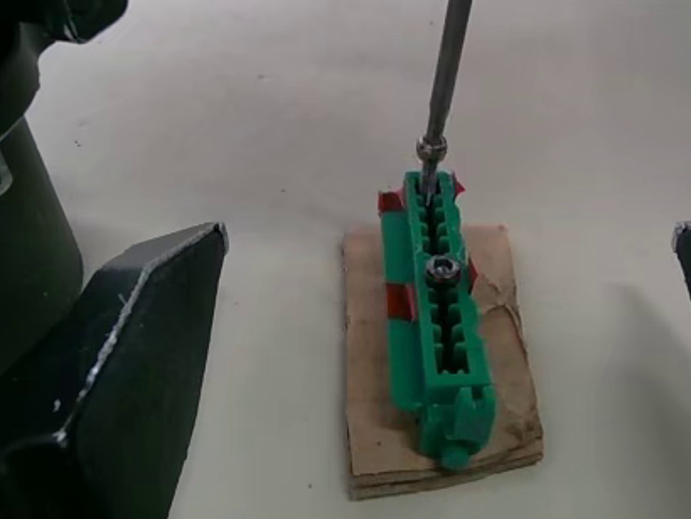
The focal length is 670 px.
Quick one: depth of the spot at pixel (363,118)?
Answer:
16 cm.
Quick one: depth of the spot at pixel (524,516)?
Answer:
9 cm.
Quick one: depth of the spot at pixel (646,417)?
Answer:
10 cm.
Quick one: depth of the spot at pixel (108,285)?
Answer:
8 cm.
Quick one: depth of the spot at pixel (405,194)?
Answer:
11 cm.
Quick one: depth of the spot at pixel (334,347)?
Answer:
11 cm.
